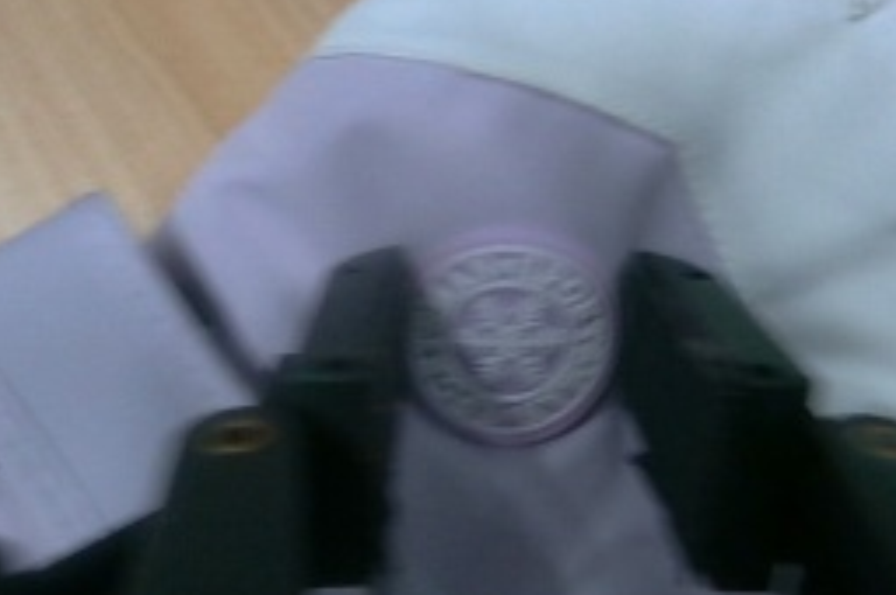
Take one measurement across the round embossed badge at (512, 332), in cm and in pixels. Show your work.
True size: about 2.6 cm
Edges: (512, 243), (512, 442)
Size in the image = 442 - 243 = 199 px
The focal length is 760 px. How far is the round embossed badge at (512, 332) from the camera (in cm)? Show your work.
Distance from the camera = focal length * true size / size in the image = 760 * 2.6 / 199 = 9.9 cm
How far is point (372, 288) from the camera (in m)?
0.092
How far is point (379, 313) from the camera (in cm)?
8.6
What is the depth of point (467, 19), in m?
0.122
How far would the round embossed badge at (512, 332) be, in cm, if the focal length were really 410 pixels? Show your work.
Distance from the camera = focal length * true size / size in the image = 410 * 2.6 / 199 = 5.4 cm
